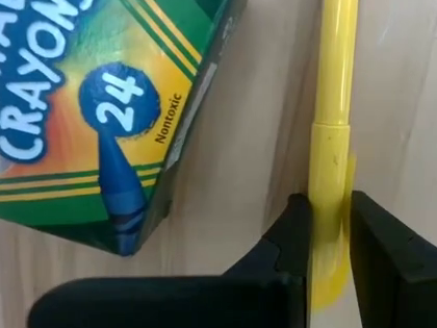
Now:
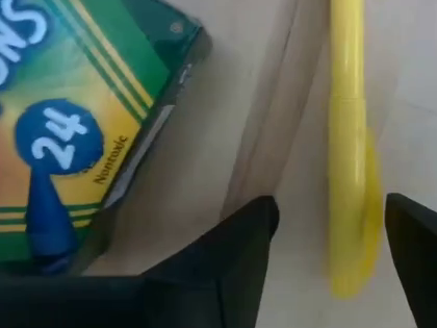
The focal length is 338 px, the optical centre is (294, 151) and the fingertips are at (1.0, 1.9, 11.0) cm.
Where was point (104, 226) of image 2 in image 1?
[166, 186]
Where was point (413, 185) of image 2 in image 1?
out of view
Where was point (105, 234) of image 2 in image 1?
[167, 195]
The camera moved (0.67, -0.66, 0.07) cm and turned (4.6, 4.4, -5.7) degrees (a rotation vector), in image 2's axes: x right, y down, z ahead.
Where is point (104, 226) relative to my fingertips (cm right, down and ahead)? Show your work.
Match in image 1: (166, 186)
Lens distortion: small
With the camera's turn undone = (166, 186) rotated by (-4.6, -4.4, 5.7) degrees = (129, 200)
Parallax in y = 200 - 226 = -26 px
Pixels from centre = 200 - 151 = 49 px
Depth = (focal length × move down - pixels from centre × move ahead) / parallax = (338 × (-0.66) - 49 × 0.07) / (-26) = (-223.08 - 3.43) / (-26) = -226.51 / (-26) = 8.7 cm
Right of the camera = (x - centre x) × depth / focal length = (104 - 294) × 8.7 / 338 = -4.9 cm
Down from the camera = (y - centre y) × depth / focal length = (226 - 151) × 8.7 / 338 = 1.9 cm
Offset = (right, down, depth) - fingertips = (-4.9, 1.9, 8.7) - (1.0, 1.9, 11.0) = (-5.9, 0.0, -2.3) cm
Between the fingers? no
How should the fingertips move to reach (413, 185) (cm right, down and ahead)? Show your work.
Match in image 1: out of view, so can't triangulate
Estimated depth ≈ 12.2 cm
Right of the camera = (x - centre x) × depth / focal length = (413 - 294) × 12.2 / 338 = 4.3 cm
Down from the camera = (y - centre y) × depth / focal length = (185 - 151) × 12.2 / 338 = 1.2 cm
Offset = (right, down, depth) - fingertips = (4.3, 1.2, 12.2) - (1.0, 1.9, 11.0) = (3.3, -0.7, 1.2) cm
Between the fingers? maybe
